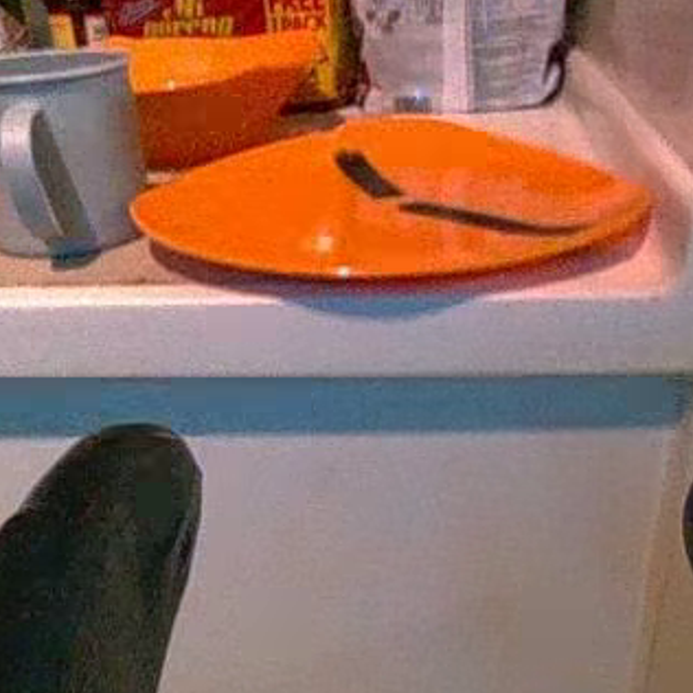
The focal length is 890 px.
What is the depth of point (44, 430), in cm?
39.3
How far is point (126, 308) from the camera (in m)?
0.341
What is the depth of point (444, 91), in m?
0.609
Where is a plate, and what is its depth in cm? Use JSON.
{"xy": [389, 198], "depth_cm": 41.2}
